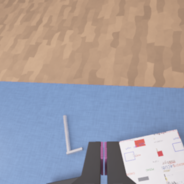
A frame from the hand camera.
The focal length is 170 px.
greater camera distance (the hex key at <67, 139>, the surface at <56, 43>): The surface at <56, 43>
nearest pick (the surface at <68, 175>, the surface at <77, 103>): The surface at <68, 175>
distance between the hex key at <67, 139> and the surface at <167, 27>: 122.6 cm
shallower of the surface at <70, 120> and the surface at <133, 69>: The surface at <70, 120>
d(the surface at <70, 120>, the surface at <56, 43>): 124.1 cm
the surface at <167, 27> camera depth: 122.6 cm
